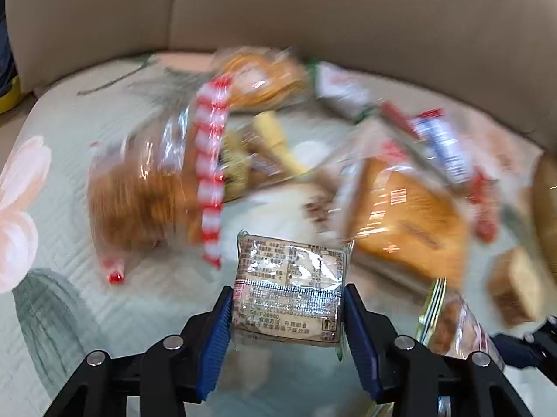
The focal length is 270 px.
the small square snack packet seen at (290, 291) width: 4.5cm.
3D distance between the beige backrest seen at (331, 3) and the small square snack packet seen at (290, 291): 28.4cm.
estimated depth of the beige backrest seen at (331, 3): 20.7cm.
